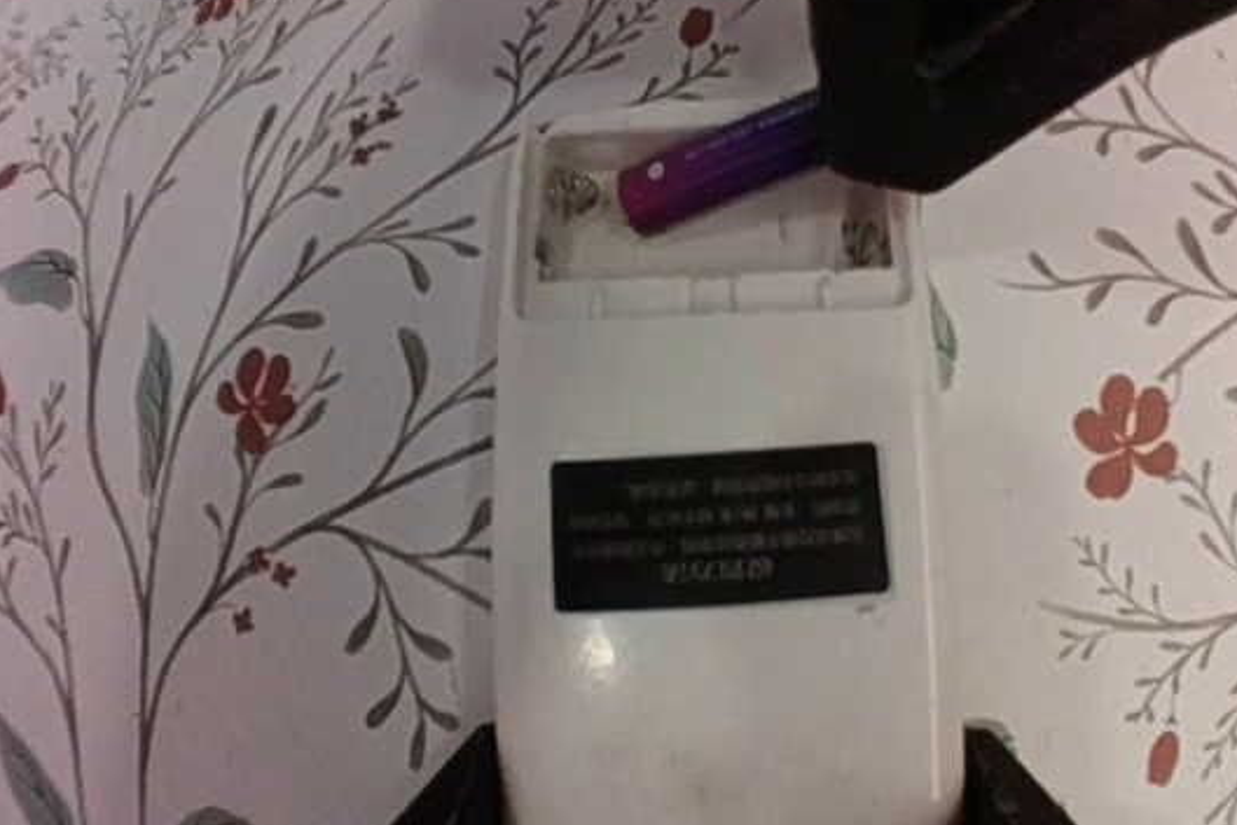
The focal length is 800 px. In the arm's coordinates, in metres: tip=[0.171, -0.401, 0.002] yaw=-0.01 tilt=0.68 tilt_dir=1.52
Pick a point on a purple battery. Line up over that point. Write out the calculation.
Purple battery: pixel (775, 143)
Spot straight below the gripper: (737, 768)
Offset right in the picture ~ 0.004 m
Offset up in the picture ~ 0.078 m
Picture right, in the arm's axes = (cos(yaw), sin(yaw)) = (cos(-0.01), sin(-0.01)) = (1.000, -0.010)
Picture up, in the arm's axes = (-sin(yaw), cos(yaw)) = (0.010, 1.000)
Move = offset right * picture right + offset up * picture up = 0.004 * (1.000, -0.010) + 0.078 * (0.010, 1.000) = (0.005, 0.078) m
New position = tip + move = (0.171, -0.401) + (0.005, 0.078) = (0.176, -0.323) m
Length of the move = sqrt(0.005**2 + 0.078**2) = 0.078 m
Lined up before the move (within 0.02 m)? 0.078 >= 0.02, so no
